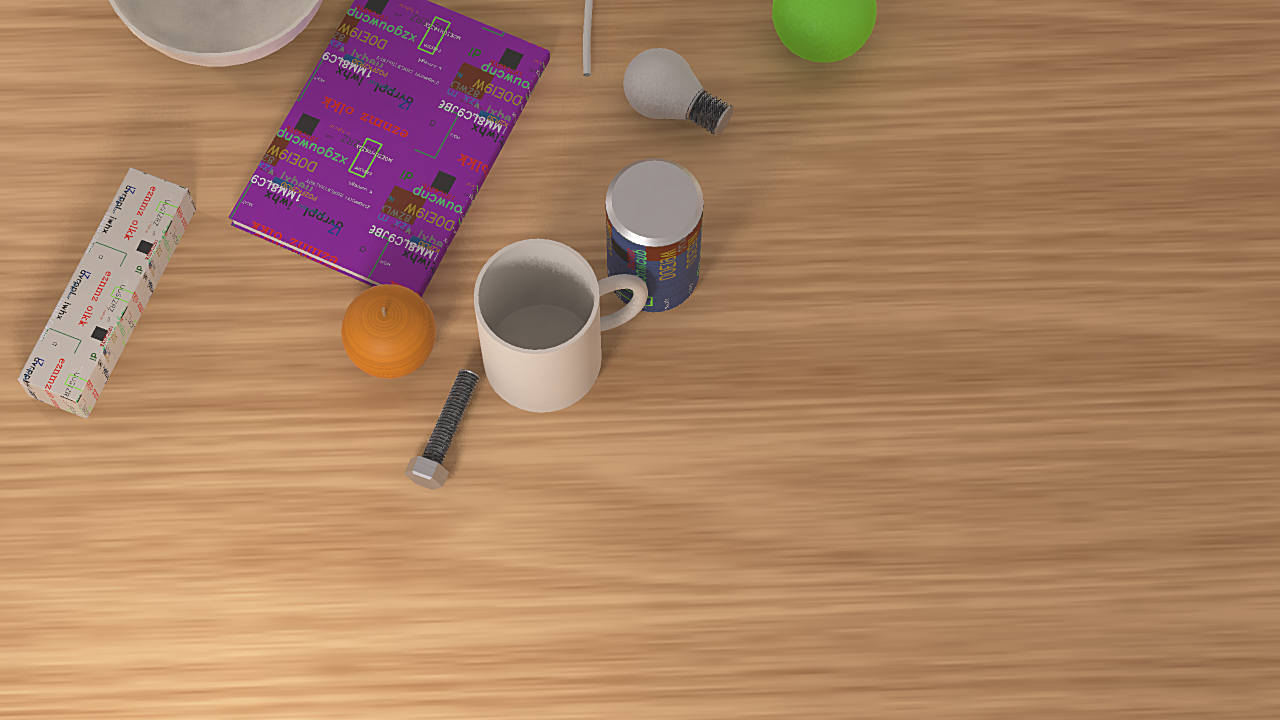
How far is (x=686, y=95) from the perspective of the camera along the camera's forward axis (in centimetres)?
174.4

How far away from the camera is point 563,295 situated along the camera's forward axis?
5.575 feet

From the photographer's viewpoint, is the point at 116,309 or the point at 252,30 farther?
the point at 252,30

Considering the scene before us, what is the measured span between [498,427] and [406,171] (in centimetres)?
20.6

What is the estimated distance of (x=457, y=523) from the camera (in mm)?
1666

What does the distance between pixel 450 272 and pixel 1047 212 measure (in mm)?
436

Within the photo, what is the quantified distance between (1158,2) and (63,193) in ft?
2.714

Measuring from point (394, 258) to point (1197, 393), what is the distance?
57.8 cm

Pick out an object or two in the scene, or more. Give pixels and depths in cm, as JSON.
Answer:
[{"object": "bolt", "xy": [443, 434], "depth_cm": 167.0}, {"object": "box", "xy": [107, 293], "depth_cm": 169.1}]

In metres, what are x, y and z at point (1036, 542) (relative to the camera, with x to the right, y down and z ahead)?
(0.273, 0.126, 1.661)

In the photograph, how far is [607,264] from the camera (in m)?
1.712

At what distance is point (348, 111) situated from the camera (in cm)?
176.9

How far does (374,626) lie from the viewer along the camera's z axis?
163.8 centimetres

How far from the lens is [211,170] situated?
1766 mm

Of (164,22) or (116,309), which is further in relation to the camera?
(164,22)

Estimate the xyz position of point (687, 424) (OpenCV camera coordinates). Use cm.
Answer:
(3.3, 4.5, 169.3)

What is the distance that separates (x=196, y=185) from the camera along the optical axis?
1761mm
